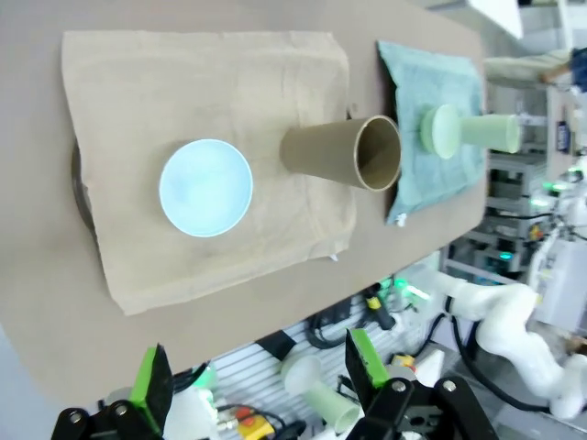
depth reading for the tan mat at pixel (193, 74) (centimeters): 38.0
more distant: pixel (348, 266) or pixel (116, 276): pixel (348, 266)
estimated 3D distance, the tan mat at pixel (193, 74) to pixel (129, 193) (centimeters): 16.9
pixel (38, 43) distance from lens (centimeters): 26.8
